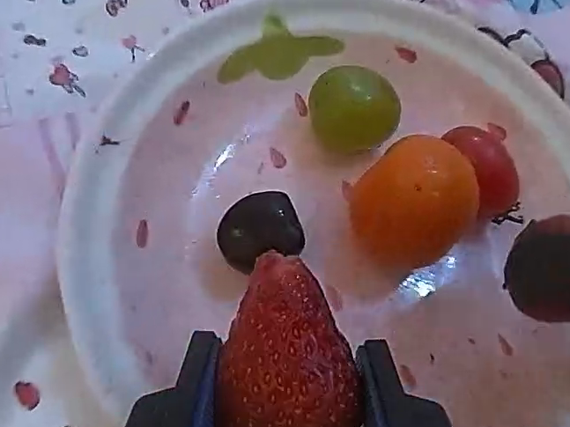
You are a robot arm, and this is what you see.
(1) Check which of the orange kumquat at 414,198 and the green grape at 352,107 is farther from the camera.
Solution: The green grape
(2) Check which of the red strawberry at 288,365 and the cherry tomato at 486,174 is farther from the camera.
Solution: The cherry tomato
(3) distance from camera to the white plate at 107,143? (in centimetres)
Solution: Around 16.0 centimetres
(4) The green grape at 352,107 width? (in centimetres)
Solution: Around 3.2 centimetres
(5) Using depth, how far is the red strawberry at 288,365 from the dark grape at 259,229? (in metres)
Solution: Around 0.070 metres
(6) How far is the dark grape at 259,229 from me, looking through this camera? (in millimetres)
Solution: Around 164 millimetres
